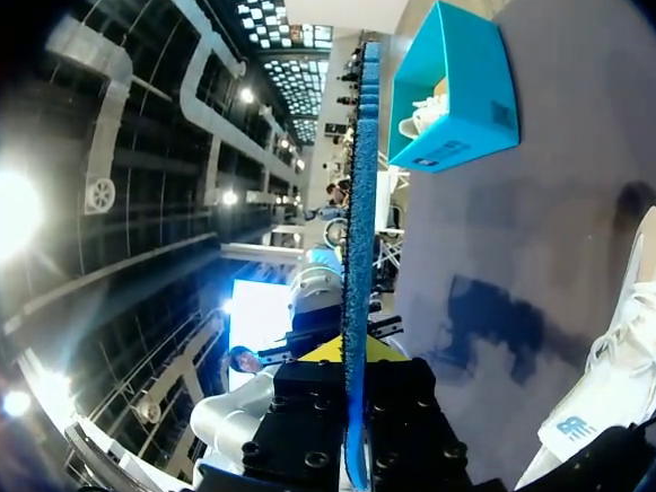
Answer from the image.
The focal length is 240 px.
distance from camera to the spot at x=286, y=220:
802.9 cm.
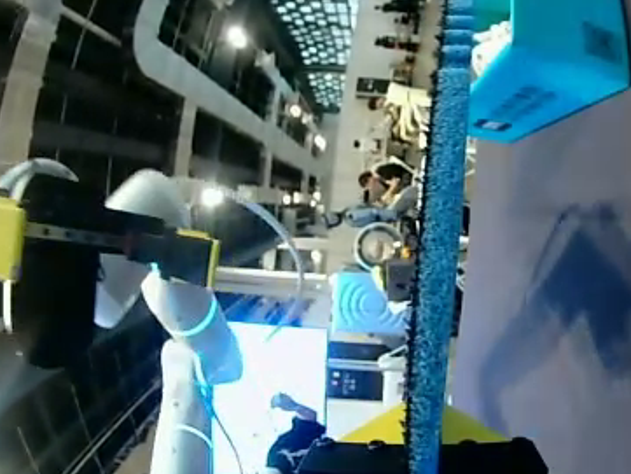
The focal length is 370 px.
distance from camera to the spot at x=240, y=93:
781.4 cm.
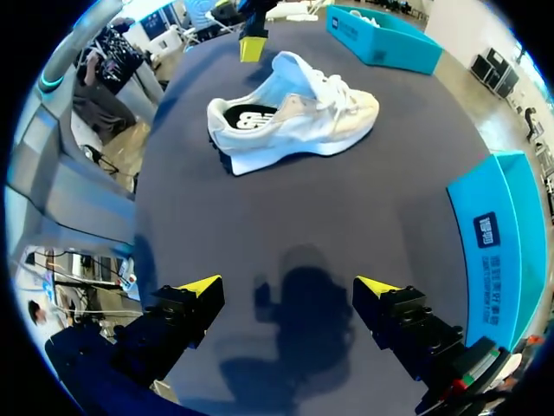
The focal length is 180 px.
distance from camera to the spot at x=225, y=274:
25.2 cm.
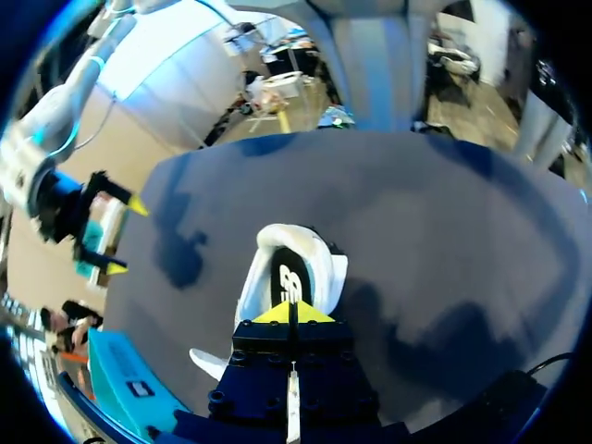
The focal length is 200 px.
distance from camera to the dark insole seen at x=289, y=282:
19.5 cm.
